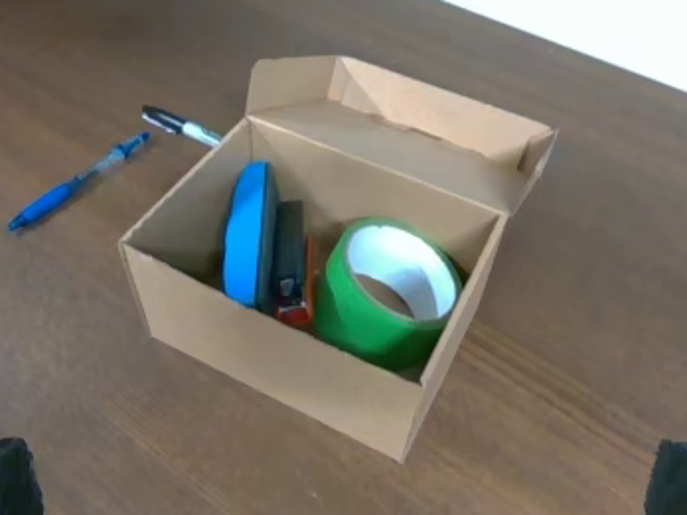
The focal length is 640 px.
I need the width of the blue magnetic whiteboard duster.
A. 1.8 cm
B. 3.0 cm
B. 3.0 cm
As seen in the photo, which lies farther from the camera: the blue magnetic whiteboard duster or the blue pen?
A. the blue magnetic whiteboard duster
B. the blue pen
B. the blue pen
